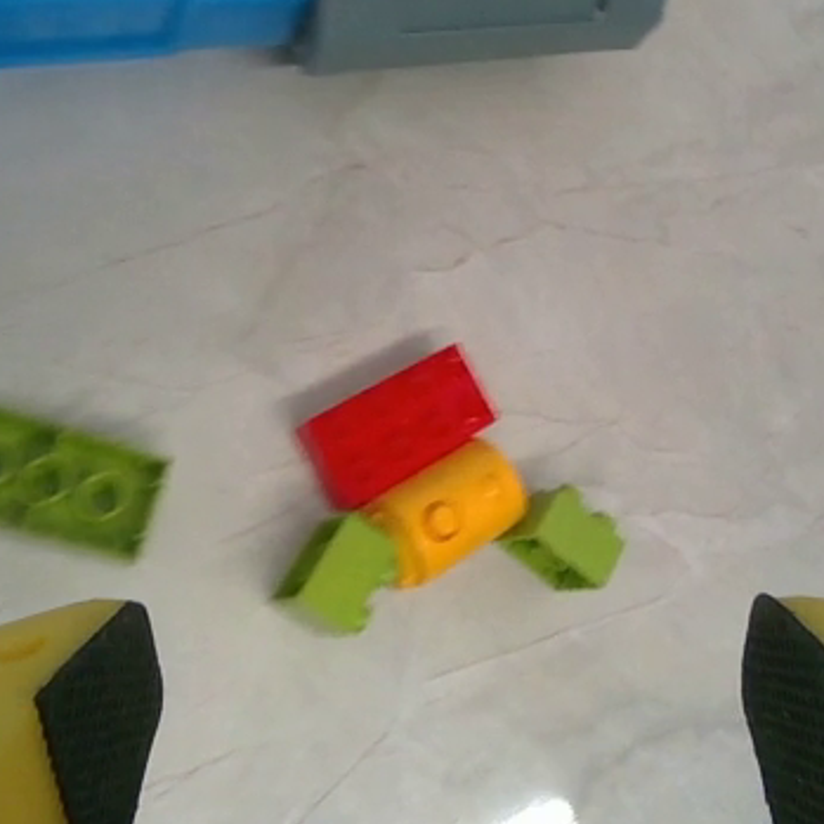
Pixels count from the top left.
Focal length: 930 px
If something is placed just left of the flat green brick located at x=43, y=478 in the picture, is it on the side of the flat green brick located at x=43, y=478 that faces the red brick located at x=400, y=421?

no

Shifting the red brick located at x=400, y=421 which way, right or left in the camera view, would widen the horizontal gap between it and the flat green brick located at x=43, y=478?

right

